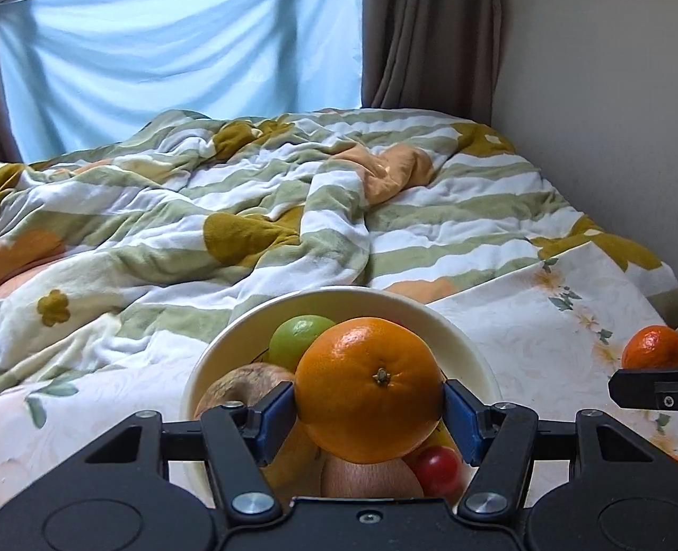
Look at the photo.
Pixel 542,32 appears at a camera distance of 0.86 m.
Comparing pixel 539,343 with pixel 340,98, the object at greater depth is pixel 340,98.
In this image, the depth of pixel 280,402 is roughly 0.12 m.
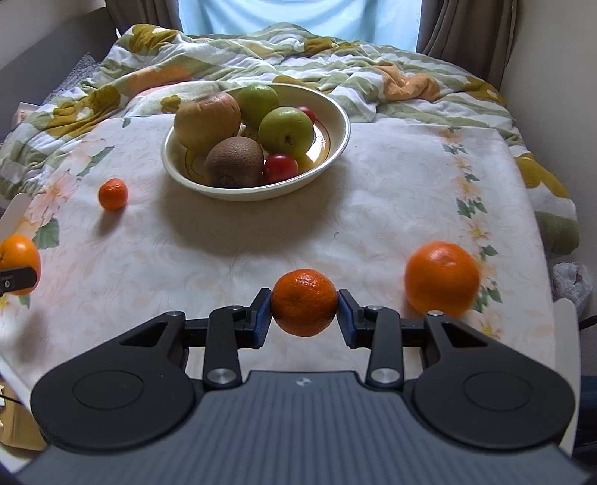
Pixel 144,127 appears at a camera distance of 0.34 m.
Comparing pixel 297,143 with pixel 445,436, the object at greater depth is pixel 297,143.
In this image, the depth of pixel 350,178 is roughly 0.27 m.
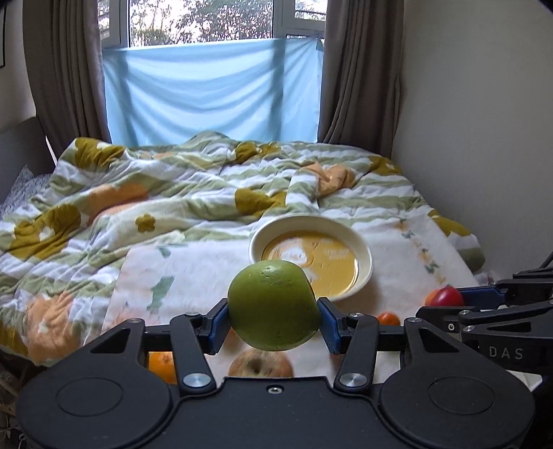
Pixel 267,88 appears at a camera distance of 1.41 m.
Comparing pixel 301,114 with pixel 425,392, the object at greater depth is pixel 301,114.
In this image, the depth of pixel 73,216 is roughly 0.75 m.
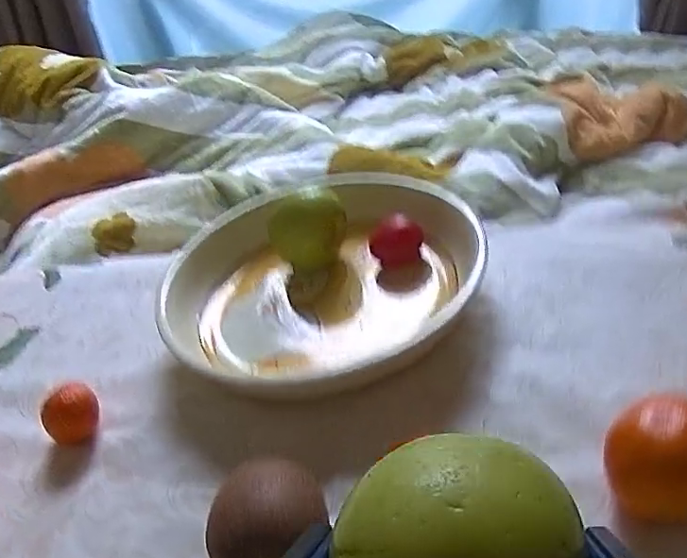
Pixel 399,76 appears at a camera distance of 1.20 m.
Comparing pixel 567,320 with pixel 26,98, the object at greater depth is pixel 26,98.
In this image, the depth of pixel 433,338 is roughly 0.35 m.
